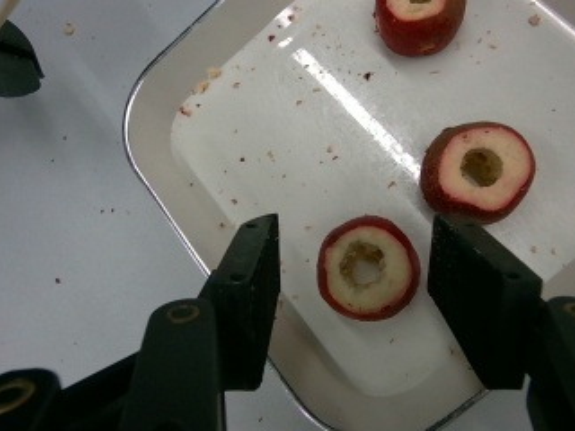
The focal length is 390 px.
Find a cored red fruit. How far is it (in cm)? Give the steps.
Pixel: (367, 264)
Edges: (330, 233), (403, 305)
Span in pixels = √((403 - 330)² + (305 - 233)²) = 103 px
Physical span ≈ 2.9 cm
Depth = focal length · physical span / span in pixels = 390 · 2.9 / 103 = 11.0 cm
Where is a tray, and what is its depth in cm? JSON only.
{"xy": [286, 119], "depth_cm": 14.3}
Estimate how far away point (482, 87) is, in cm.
12.9
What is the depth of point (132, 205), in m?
0.156
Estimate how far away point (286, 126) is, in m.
0.143
